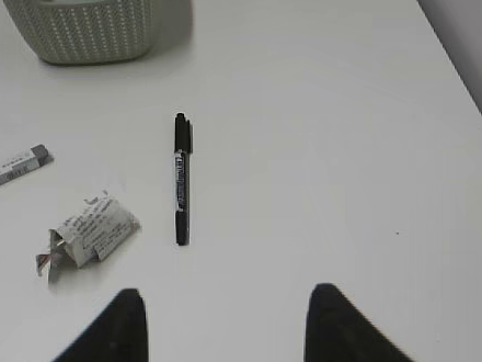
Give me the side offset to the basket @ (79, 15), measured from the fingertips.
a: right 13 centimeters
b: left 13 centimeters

b

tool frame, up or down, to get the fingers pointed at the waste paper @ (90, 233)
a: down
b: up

a

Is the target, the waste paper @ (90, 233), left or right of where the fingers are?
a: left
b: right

a

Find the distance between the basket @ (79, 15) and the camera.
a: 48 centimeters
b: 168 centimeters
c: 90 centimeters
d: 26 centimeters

a

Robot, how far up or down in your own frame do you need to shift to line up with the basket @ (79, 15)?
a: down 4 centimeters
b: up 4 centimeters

b

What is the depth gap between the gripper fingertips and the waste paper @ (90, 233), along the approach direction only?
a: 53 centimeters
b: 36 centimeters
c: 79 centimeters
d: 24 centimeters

d

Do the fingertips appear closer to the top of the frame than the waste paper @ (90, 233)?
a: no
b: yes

a

